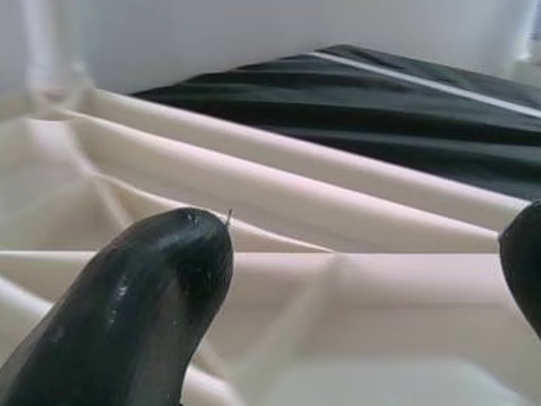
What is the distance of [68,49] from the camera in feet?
1.739

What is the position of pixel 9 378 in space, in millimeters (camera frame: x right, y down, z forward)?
(-28, 19, 62)

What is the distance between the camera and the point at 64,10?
52.0cm

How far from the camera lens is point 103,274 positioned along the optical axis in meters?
0.071

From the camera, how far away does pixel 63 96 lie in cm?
53.4

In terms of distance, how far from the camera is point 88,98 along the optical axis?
0.533 metres

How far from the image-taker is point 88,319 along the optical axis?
6.5cm

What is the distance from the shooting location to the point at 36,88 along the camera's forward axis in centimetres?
51.7

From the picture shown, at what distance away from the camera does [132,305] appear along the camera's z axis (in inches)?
2.68

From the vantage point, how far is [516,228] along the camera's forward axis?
0.094 meters
